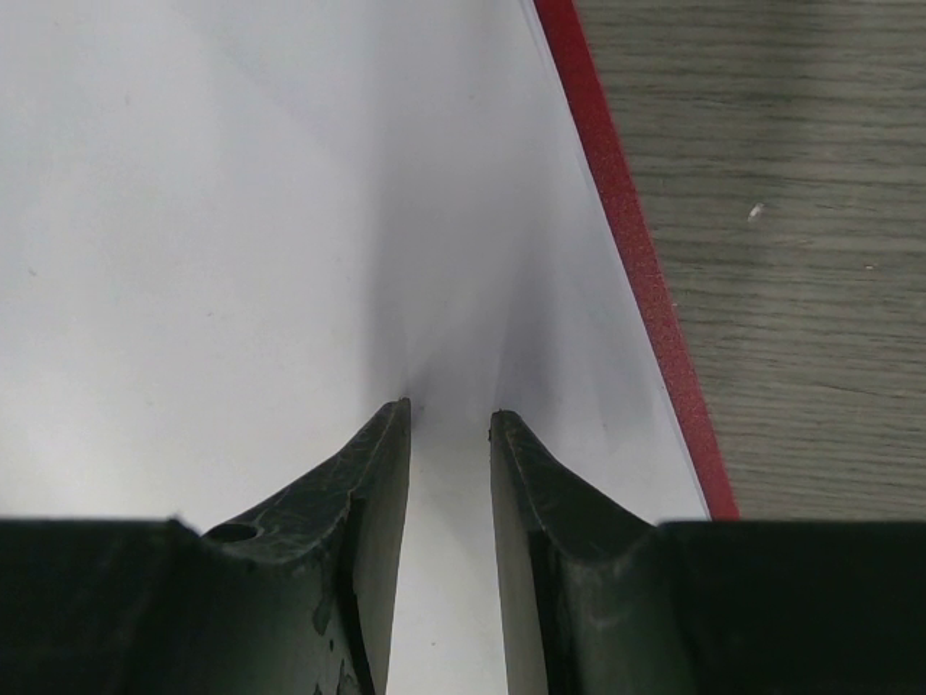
- find the forward offset of the files at (204,217) from the fingertips along the gripper's pointing direction
(Unit: centimeters)
- About 3.4 centimetres.
- How far left/right must the TCP travel to sit in line with the files at (204,217)? (Unit: centimeters)
- Roughly 5.6 centimetres to the left for the files at (204,217).
